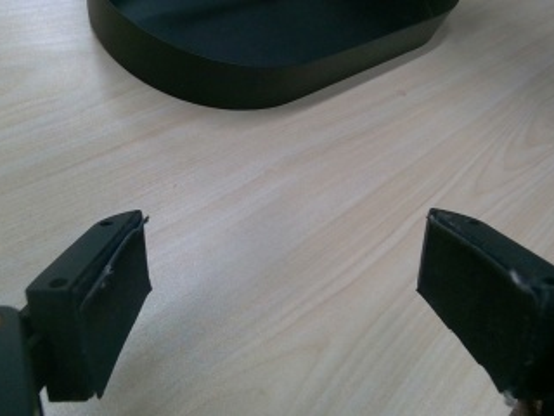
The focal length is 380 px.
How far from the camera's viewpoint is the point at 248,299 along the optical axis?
0.497 feet

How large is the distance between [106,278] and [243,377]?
8.3 cm

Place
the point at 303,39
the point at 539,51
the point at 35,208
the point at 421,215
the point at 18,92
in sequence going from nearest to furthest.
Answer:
the point at 35,208 < the point at 18,92 < the point at 421,215 < the point at 303,39 < the point at 539,51

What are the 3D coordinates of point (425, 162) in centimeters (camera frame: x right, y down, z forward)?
(8.8, -2.7, 23.1)

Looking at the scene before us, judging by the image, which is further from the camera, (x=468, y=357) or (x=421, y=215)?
(x=421, y=215)

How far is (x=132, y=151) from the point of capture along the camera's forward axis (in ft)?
0.551

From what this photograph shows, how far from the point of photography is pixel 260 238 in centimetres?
16.7

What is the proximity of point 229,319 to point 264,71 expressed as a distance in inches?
4.63

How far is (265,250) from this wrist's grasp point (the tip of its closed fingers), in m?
0.053

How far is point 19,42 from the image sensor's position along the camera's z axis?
0.177 meters

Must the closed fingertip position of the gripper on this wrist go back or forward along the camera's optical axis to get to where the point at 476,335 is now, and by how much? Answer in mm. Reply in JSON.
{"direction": "back", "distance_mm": 33}

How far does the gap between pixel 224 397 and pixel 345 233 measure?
9.2 cm

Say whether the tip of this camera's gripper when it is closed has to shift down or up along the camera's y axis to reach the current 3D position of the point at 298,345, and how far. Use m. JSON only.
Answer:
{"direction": "down", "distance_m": 0.047}

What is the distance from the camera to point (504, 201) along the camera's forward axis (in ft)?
0.772

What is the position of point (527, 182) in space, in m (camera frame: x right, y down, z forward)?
(0.160, -0.016, 0.253)

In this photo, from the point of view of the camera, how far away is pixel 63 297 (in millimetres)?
60

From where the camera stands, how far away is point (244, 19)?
0.802ft

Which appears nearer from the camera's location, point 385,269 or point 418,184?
point 385,269

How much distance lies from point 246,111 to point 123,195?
0.273 ft

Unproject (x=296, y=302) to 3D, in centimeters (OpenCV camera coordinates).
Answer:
(0.8, 3.9, 15.8)

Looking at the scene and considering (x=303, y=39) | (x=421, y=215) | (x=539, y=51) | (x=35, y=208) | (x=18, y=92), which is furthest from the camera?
(x=539, y=51)

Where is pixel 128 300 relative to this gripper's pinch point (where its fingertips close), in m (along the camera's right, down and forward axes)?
(-0.034, 0.013, -0.031)

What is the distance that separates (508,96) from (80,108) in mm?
305

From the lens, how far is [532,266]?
0.237 ft

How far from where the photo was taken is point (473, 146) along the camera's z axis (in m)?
0.255

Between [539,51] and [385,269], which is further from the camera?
[539,51]

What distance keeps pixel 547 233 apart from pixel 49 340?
0.263m
